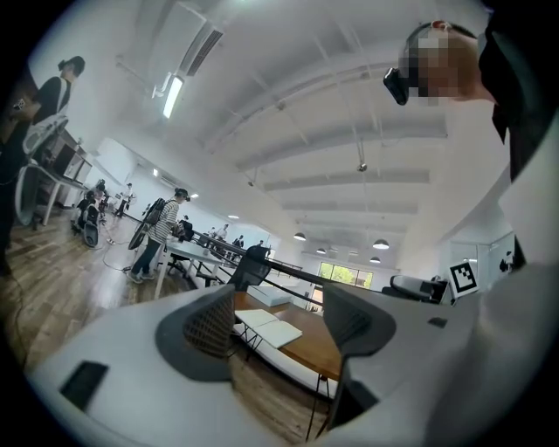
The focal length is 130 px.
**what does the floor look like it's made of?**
it looks like wood or wood-style planks.

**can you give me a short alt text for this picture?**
a fisheye view from a gripper in a bright white room where several people are standing and working.

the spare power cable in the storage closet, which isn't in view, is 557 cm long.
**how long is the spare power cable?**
the spare power cable is 557 cm long.

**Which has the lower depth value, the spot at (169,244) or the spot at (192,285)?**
the spot at (169,244)

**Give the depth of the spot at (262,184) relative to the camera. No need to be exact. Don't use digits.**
seventeen feet

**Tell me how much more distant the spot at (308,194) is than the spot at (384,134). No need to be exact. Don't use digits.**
ten feet

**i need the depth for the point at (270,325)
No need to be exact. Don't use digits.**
two feet

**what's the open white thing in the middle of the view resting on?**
it's resting on a brown tabletop.

